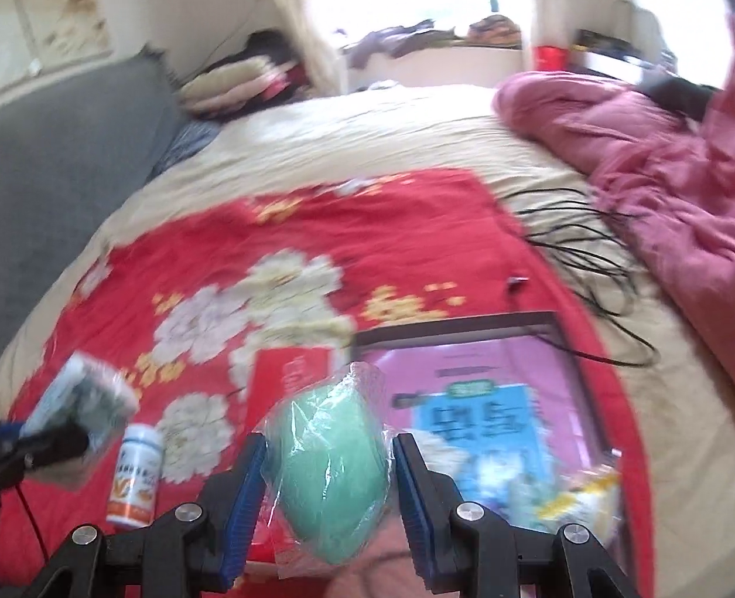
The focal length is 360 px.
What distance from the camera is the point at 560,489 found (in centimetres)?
20.6

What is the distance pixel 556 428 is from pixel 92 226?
126.9cm

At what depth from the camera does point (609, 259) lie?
46.6 cm

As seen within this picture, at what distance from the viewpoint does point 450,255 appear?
0.502 meters

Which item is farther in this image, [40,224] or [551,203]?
[40,224]

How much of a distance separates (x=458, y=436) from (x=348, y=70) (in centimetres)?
281.1

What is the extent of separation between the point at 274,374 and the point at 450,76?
293.8 centimetres

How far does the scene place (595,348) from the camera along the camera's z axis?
335 mm

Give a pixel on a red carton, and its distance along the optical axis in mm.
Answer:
(291, 376), 275 mm

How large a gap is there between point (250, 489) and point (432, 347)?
1.007 feet

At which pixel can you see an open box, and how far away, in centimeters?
(558, 337), 34.7 centimeters

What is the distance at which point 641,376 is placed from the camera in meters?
0.312

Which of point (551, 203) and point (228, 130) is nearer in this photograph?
point (551, 203)

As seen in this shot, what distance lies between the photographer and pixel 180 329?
1.548 feet

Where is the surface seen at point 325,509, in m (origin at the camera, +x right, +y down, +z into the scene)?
(-0.011, 0.059, 0.089)

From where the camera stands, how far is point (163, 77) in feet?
4.612

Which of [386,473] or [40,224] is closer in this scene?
[386,473]

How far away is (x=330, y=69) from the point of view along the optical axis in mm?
2071

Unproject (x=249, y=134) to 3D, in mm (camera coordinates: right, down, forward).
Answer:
(-449, -671, 1287)
